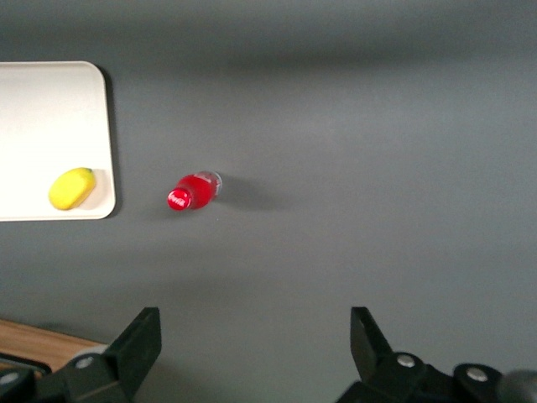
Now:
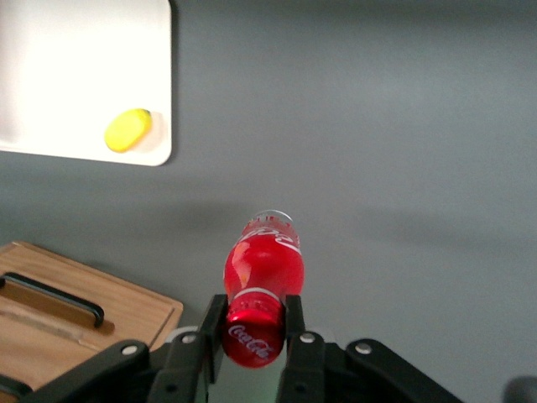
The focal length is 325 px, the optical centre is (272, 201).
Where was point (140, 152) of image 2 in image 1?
[84, 207]
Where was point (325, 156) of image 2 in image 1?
[257, 192]
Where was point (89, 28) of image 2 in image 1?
[32, 104]
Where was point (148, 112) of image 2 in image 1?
[90, 170]
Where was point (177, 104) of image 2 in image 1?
[118, 161]
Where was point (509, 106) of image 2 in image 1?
[407, 130]
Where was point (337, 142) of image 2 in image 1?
[266, 177]
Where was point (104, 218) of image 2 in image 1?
[55, 277]
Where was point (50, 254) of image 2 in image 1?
out of view
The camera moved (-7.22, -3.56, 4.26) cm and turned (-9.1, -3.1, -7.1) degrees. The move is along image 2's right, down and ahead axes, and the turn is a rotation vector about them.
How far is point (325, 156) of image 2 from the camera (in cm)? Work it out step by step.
In image 1: (257, 192)
Lens distortion: small
With the camera's turn undone = (257, 192) rotated by (9.1, 3.1, 7.1) degrees = (279, 139)
Disparity in x = 279 - 325 = -46 px
Pixels from centre = 279 - 272 = 7 px
Depth = (focal length · move right - pixels from centre · move ahead) / disparity = (325 · (-7.22) - 7 · 4.26) / (-46) = (-2346.5 - 29.82) / (-46) = -2376.32 / (-46) = 51.7 cm
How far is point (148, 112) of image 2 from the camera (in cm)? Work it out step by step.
In image 1: (90, 170)
Lens distortion: small
With the camera's turn undone = (90, 170) rotated by (9.1, 3.1, 7.1) degrees = (115, 97)
Disparity in x = 115 - 148 = -33 px
Pixels from centre = 115 - 272 = -157 px
Depth = (focal length · move right - pixels from centre · move ahead) / disparity = (325 · (-7.22) - (-157) · 4.26) / (-33) = (-2346.5 - (-668.82)) / (-33) = -1677.68 / (-33) = 50.8 cm
